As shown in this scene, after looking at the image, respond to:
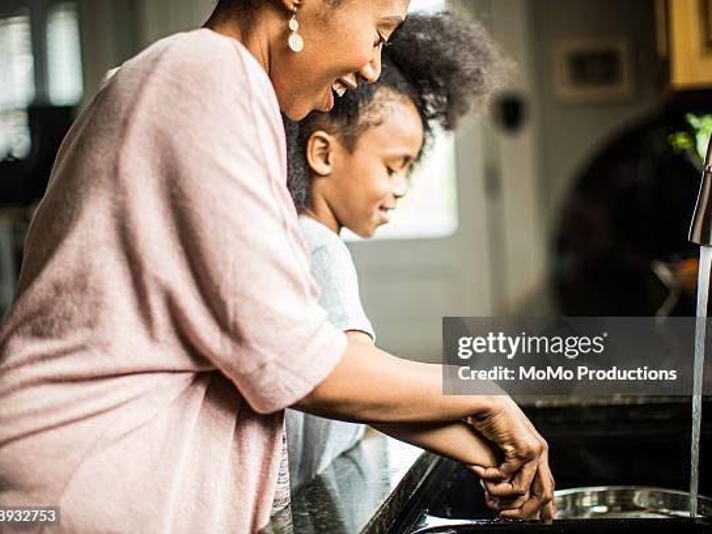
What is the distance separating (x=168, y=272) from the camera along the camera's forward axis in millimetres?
698

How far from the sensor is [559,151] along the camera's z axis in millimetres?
4823

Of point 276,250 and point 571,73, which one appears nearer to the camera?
point 276,250

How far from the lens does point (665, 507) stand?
1106mm

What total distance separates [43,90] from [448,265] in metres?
2.17

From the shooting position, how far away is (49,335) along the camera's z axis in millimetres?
723

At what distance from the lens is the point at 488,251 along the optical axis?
15.8 ft

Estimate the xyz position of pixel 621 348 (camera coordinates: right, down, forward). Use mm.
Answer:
(352, 109, 1360)

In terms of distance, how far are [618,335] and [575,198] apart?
311cm

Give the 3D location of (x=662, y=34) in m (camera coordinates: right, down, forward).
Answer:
(0.84, -0.64, 2.80)

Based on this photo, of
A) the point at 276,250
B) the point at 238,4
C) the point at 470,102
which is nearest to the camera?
the point at 276,250

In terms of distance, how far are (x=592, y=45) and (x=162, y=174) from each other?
4384mm

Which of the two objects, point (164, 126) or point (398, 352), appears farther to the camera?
point (398, 352)

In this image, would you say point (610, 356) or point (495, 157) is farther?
point (495, 157)

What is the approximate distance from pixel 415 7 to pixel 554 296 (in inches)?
141

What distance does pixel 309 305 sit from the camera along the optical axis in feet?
2.29

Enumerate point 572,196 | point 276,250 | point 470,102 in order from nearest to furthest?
point 276,250 → point 470,102 → point 572,196

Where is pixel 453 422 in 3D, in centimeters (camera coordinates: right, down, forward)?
(8, 13, 86)

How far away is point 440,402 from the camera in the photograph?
2.59 feet

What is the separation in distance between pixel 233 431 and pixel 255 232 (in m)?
0.17

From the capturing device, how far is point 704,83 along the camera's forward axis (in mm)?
2453

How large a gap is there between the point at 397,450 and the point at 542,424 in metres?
0.26

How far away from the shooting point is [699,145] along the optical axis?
156cm
